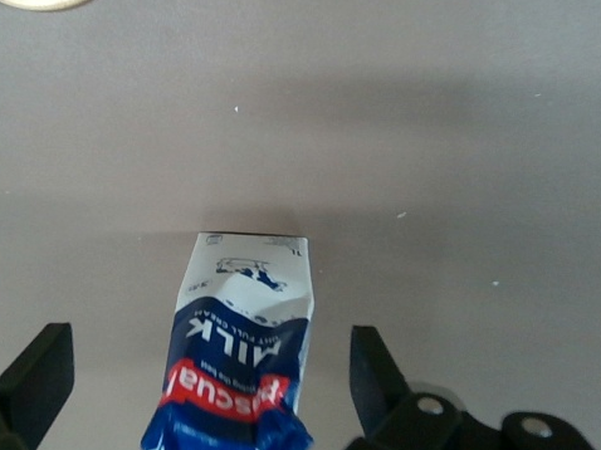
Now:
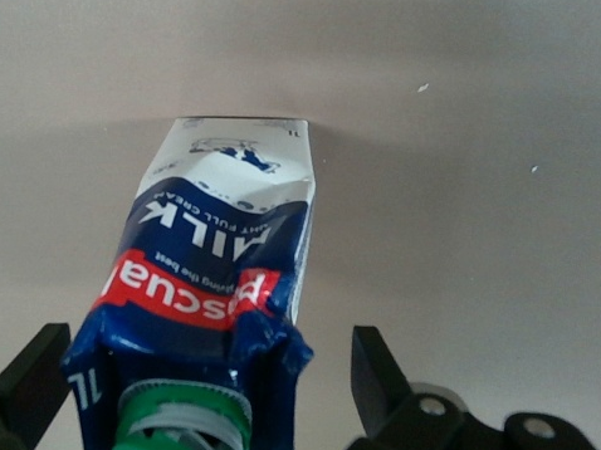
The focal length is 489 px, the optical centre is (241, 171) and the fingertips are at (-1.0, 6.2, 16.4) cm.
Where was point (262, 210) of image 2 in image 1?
[273, 324]
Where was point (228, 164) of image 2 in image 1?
[247, 283]
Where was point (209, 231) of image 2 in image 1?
[235, 342]
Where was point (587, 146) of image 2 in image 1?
[536, 265]
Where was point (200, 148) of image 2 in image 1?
[224, 269]
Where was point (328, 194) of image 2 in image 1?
[325, 300]
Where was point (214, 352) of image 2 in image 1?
[245, 438]
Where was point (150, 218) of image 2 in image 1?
[194, 333]
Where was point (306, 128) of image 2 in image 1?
[306, 247]
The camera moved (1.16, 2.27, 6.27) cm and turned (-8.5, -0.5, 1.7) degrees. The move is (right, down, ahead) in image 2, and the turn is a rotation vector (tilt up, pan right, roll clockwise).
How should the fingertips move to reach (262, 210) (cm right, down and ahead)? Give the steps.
In image 1: (273, 324)
Lens distortion: small
With the camera's turn undone = (273, 324) rotated by (8.5, 0.5, -1.7) degrees = (279, 246)
Disparity in y = 246 - 210 = 36 px
Pixels from centre = 246 - 171 = 75 px
Depth = (focal length · move down - pixels from centre · move ahead) / disparity = (489 · 2.27 - 75 · 6.27) / 36 = (1110.03 - 470.25) / 36 = 639.78 / 36 = 17.8 cm
Right of the camera = (x - centre x) · depth / focal length = (262 - 241) · 17.8 / 489 = 0.8 cm
Down from the camera = (y - centre y) · depth / focal length = (210 - 171) · 17.8 / 489 = 1.4 cm
From the fingertips = (right, down, depth) - fingertips = (0.8, 1.4, 17.8) - (-1.0, 6.2, 16.4) = (1.8, -4.8, 1.4) cm
Between the fingers? no
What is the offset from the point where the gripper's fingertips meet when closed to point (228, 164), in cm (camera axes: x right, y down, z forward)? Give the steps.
In image 1: (247, 283)
Lens distortion: small
With the camera's turn undone = (247, 283) rotated by (8.5, 0.5, -1.7) degrees = (253, 208)
Disparity in y = 208 - 164 = 44 px
Pixels from centre = 208 - 171 = 37 px
Depth = (focal length · move down - pixels from centre · move ahead) / disparity = (489 · 2.27 - 37 · 6.27) / 44 = (1110.03 - 231.99) / 44 = 878.04 / 44 = 20.0 cm
Right of the camera = (x - centre x) · depth / focal length = (228 - 241) · 20.0 / 489 = -0.5 cm
Down from the camera = (y - centre y) · depth / focal length = (164 - 171) · 20.0 / 489 = -0.3 cm
From the fingertips = (right, down, depth) - fingertips = (-0.5, -0.3, 20.0) - (-1.0, 6.2, 16.4) = (0.5, -6.5, 3.6) cm
Between the fingers? no
